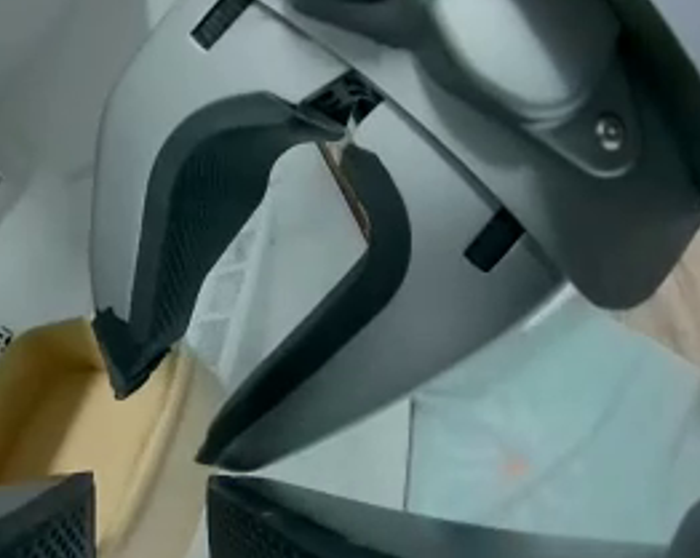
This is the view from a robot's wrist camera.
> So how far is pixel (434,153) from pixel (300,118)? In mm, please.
About 31 mm apart.
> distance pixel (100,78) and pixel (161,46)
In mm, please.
Around 161 mm, point to point.
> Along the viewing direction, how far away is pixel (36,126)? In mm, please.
215 mm, roughly.
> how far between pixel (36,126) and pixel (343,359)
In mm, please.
It's about 273 mm.
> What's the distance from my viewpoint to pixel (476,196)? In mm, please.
Around 90 mm.
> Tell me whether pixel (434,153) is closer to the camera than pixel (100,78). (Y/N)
Y
